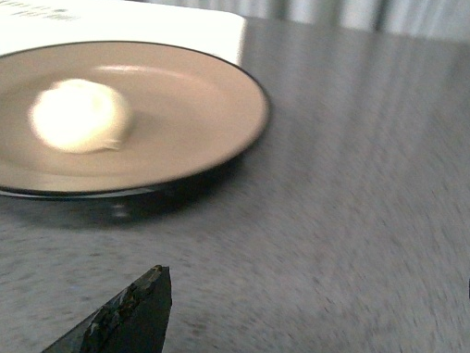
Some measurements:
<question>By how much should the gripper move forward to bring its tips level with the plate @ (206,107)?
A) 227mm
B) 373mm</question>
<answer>A</answer>
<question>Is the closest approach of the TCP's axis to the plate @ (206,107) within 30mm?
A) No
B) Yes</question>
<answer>A</answer>
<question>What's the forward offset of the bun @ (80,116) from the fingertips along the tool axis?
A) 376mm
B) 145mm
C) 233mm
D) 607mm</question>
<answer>B</answer>
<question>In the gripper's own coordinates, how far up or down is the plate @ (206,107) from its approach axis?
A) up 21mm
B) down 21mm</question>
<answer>B</answer>
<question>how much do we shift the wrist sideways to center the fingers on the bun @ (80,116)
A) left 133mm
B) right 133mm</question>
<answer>A</answer>
